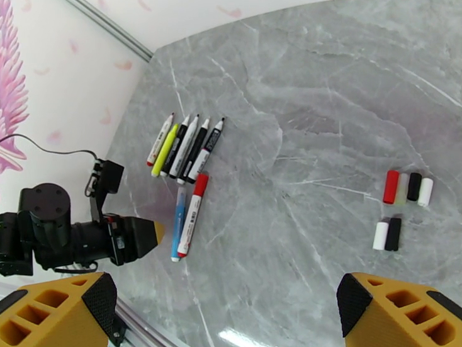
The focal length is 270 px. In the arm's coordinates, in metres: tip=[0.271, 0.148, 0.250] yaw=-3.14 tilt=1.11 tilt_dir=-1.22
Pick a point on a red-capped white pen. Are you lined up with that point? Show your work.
Red-capped white pen: at (201, 181)
Spot straight below the gripper: (344, 286)
Offset right in the picture ≈ -0.208 m
Offset up in the picture ≈ 0.191 m
Picture right, in the arm's axes = (cos(yaw), sin(yaw)) = (cos(-3.14), sin(-3.14)) = (-1.000, -0.002)
Picture up, in the arm's axes = (-sin(yaw), cos(yaw)) = (0.002, -1.000)
Move = offset right · picture right + offset up · picture up = -0.208 · (-1.000, -0.002) + 0.191 · (0.002, -1.000) = (0.208, -0.191) m
Goal = tip + move = (0.271, 0.148) + (0.208, -0.191) = (0.479, -0.043) m
Length of the move = √(0.208² + (-0.191)²) = 0.282 m
Lined up (within 0.02 m)? 0.282 ≥ 0.02, so no
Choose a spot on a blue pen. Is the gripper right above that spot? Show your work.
Blue pen: at (180, 196)
Spot straight below the gripper: (344, 286)
Offset right in the picture ≈ -0.260 m
Offset up in the picture ≈ 0.176 m
Picture right, in the arm's axes = (cos(yaw), sin(yaw)) = (cos(-3.14), sin(-3.14)) = (-1.000, -0.002)
Picture up, in the arm's axes = (-sin(yaw), cos(yaw)) = (0.002, -1.000)
Move = offset right · picture right + offset up · picture up = -0.260 · (-1.000, -0.002) + 0.176 · (0.002, -1.000) = (0.260, -0.175) m
Goal = tip + move = (0.271, 0.148) + (0.260, -0.175) = (0.531, -0.027) m
Length of the move = √(0.260² + (-0.175)²) = 0.313 m
Lined up (within 0.02 m)? 0.313 ≥ 0.02, so no
